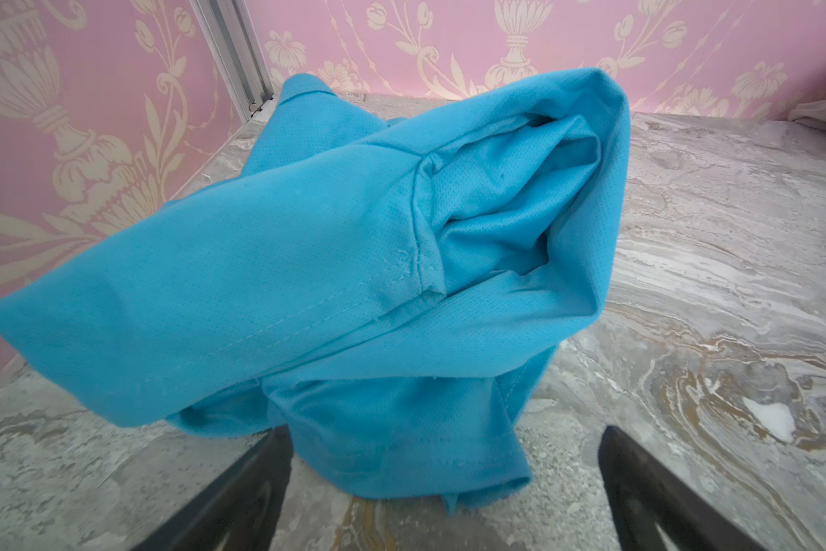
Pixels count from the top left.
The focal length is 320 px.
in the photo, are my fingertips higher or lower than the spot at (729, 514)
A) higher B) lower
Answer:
A) higher
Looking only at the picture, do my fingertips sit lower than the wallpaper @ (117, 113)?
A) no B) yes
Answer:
B) yes
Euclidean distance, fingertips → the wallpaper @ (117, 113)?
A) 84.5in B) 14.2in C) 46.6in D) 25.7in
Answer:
B) 14.2in
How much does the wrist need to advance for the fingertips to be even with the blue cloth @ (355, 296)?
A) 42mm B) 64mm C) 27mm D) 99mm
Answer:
A) 42mm
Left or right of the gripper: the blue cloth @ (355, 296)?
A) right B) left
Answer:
B) left
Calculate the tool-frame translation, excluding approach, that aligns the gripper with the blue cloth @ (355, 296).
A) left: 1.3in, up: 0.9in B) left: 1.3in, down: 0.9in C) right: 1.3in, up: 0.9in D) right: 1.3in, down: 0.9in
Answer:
A) left: 1.3in, up: 0.9in
